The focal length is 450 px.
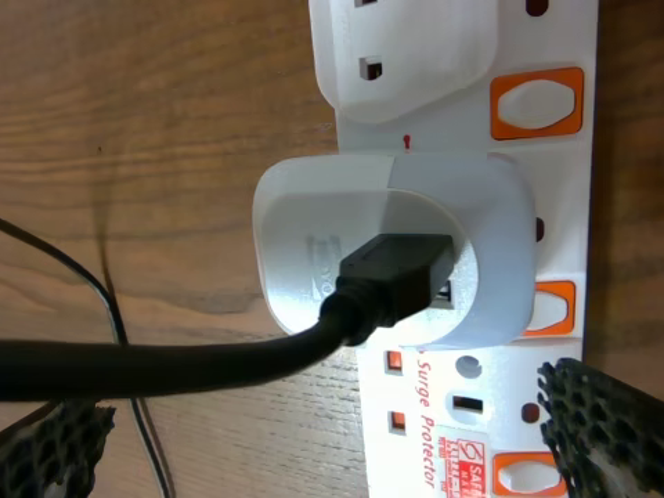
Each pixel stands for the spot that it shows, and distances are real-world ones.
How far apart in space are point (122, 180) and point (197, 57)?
7.0 cm

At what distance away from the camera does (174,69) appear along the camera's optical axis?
17.5 centimetres

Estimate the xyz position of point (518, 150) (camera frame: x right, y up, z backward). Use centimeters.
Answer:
(4.7, 2.5, -11.5)

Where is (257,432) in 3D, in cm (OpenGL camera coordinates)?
(-3.5, -8.8, -21.2)

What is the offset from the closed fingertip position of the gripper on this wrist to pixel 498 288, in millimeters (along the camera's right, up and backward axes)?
(40, 26, 1)

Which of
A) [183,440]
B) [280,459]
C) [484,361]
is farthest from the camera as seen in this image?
[183,440]

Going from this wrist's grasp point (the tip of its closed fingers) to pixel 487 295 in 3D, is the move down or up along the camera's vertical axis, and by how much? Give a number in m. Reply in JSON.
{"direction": "up", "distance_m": 0.025}

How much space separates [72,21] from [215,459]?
8.70 inches

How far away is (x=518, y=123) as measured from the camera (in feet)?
0.372

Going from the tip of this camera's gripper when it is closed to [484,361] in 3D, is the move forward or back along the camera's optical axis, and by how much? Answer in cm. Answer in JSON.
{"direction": "forward", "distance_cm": 3.6}

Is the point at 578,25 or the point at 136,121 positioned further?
the point at 136,121

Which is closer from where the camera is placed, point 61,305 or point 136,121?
point 136,121

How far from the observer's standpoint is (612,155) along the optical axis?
0.421 ft

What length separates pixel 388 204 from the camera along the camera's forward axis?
9.7 cm

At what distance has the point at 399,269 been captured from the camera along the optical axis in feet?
0.241

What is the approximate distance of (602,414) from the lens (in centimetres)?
8.1

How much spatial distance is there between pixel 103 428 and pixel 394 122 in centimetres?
10.3

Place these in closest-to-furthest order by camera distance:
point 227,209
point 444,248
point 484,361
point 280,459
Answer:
1. point 444,248
2. point 484,361
3. point 227,209
4. point 280,459

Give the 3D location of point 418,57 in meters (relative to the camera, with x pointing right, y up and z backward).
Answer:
(0.022, 0.048, -0.114)

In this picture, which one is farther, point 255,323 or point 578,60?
point 255,323

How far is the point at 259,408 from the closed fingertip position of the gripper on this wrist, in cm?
12.3

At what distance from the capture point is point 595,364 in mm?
145

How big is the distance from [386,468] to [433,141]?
11.1cm

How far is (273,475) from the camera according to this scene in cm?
21.6

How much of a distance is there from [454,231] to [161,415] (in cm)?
21.0

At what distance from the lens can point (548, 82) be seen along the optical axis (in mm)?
110

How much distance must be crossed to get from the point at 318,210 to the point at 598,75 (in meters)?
0.087
